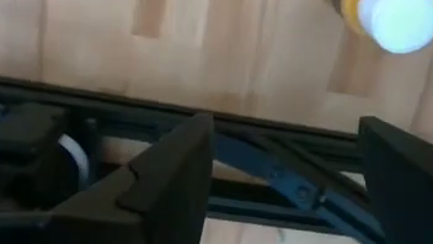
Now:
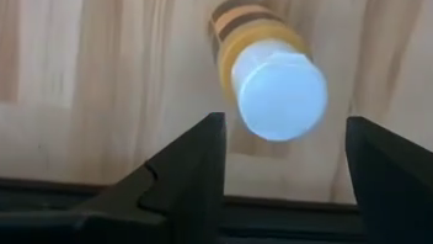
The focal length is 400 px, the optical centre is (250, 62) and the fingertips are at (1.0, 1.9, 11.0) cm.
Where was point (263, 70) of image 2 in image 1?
out of view
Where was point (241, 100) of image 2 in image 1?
[373, 19]
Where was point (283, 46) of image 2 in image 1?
out of view
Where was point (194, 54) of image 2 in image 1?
[304, 3]
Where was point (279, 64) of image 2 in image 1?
out of view
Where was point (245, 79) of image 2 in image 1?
[375, 4]
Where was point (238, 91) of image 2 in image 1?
[369, 13]
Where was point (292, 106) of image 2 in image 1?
[412, 24]
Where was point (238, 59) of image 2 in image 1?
out of view
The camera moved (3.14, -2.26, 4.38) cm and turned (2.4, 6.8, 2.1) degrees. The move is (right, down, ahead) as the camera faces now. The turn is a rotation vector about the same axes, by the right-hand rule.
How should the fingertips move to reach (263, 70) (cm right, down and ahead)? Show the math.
Same point in image 1: out of view, so can't triangulate
Depth ≈ 11.5 cm
Right of the camera = (x - centre x) · depth / focal length = (263 - 250) · 11.5 / 400 = 0.4 cm
Down from the camera = (y - centre y) · depth / focal length = (70 - 62) · 11.5 / 400 = 0.2 cm
From the fingertips = (right, down, depth) - fingertips = (0.4, 0.2, 11.5) - (1.0, 1.9, 11.0) = (-0.6, -1.7, 0.5) cm
Between the fingers? maybe
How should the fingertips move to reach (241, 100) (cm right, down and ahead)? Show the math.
Same point in image 1: (373, 19)
Lens distortion: small
Without the rotation = (373, 19) rotated by (-2.4, -6.8, -2.1) degrees = (321, 33)
Shift in x = 321 - 241 = 80 px
Pixels from centre = 321 - 250 = 71 px
Depth = (focal length · move right - pixels from centre · move ahead) / shift = (400 · 3.14 - 71 · 4.38) / 80 = (1256 - 310.98) / 80 = 945.02 / 80 = 11.8 cm
Right of the camera = (x - centre x) · depth / focal length = (241 - 250) · 11.8 / 400 = -0.3 cm
Down from the camera = (y - centre y) · depth / focal length = (100 - 62) · 11.8 / 400 = 1.1 cm
From the fingertips = (right, down, depth) - fingertips = (-0.3, 1.1, 11.8) - (1.0, 1.9, 11.0) = (-1.3, -0.8, 0.8) cm
Between the fingers? maybe
